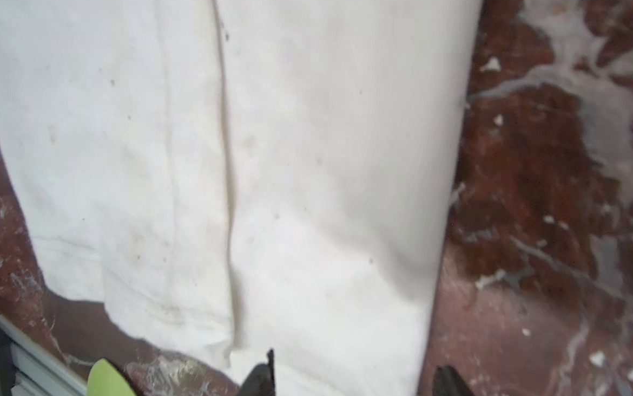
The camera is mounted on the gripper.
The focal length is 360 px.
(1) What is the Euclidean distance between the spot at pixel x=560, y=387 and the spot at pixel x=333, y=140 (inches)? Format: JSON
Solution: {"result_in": 4.0}
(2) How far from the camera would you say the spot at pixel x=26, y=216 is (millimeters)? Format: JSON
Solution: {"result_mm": 224}
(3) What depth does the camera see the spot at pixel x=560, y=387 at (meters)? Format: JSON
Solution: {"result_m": 0.113}
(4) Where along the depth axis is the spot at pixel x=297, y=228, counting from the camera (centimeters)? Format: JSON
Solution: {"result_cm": 13.0}
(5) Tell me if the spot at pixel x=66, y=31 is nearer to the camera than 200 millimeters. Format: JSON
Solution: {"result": true}
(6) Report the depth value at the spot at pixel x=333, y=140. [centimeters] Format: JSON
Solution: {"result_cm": 11.2}
